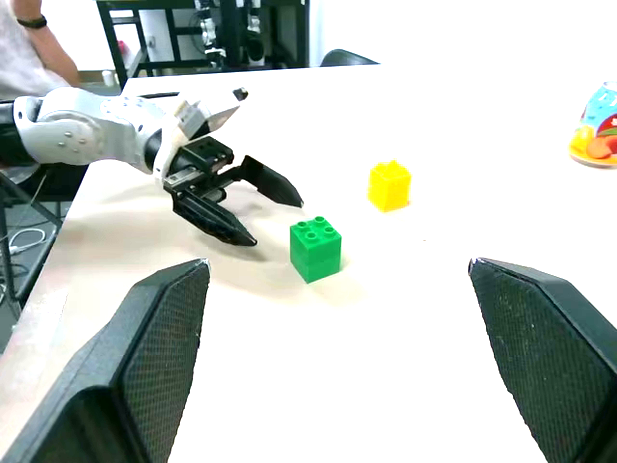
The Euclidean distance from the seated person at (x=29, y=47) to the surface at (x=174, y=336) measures 124.2 centimeters.
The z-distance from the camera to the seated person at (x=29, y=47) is 98.2 centimeters.
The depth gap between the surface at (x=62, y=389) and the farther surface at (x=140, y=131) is 27.4 centimeters.
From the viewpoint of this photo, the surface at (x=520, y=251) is 33.2 centimeters away.
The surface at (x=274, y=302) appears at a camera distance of 28.4 centimeters.
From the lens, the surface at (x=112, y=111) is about 33.3 centimeters away.
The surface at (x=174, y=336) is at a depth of 7.5 centimeters.
